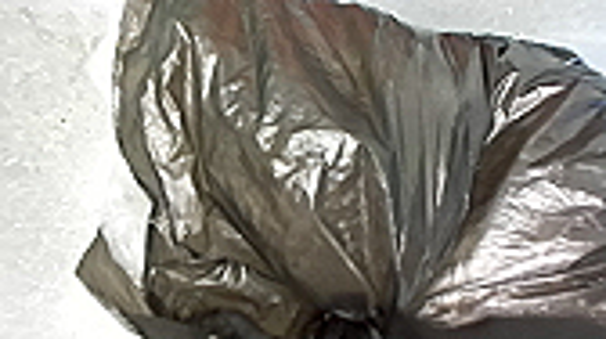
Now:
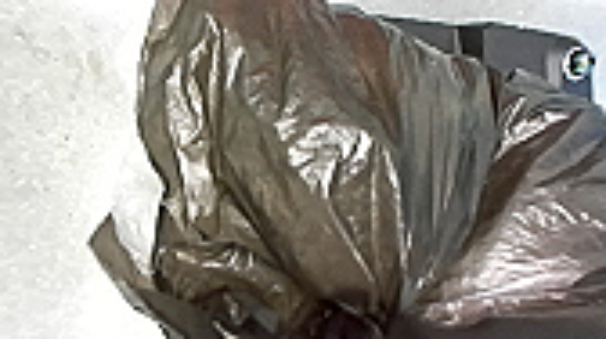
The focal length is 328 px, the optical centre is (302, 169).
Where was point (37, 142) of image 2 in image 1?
[33, 122]
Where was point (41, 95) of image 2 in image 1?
[42, 76]
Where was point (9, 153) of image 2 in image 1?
[3, 131]
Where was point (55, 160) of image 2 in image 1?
[49, 141]
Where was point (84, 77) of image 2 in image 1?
[87, 61]
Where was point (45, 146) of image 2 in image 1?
[40, 126]
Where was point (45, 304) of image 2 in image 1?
[24, 288]
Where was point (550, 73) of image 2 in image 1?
hidden
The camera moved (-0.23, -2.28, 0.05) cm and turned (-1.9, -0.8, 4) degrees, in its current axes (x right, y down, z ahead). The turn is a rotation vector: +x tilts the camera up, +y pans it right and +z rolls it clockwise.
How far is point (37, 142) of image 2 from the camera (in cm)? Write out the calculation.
In image 1: (33, 122)
Lens distortion: small
With the camera's turn undone = (33, 122) rotated by (1.9, 0.8, -4) degrees = (36, 130)
Shift in y = 130 - 142 = -12 px
Pixels from centre = 130 - 169 = -39 px
Depth = (focal length · move down - pixels from centre · move ahead) / shift = (328 · (-2.28) - (-39) · 0.05) / (-12) = (-747.84 - (-1.95)) / (-12) = -745.89 / (-12) = 62.2 cm
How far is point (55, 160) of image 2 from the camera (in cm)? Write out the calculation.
In image 1: (49, 141)
Lens distortion: small
With the camera's turn undone = (49, 141) rotated by (1.9, 0.8, -4) degrees = (54, 148)
Shift in y = 148 - 160 = -12 px
Pixels from centre = 148 - 169 = -21 px
Depth = (focal length · move down - pixels from centre · move ahead) / shift = (328 · (-2.28) - (-21) · 0.05) / (-12) = (-747.84 - (-1.05)) / (-12) = -746.79 / (-12) = 62.2 cm
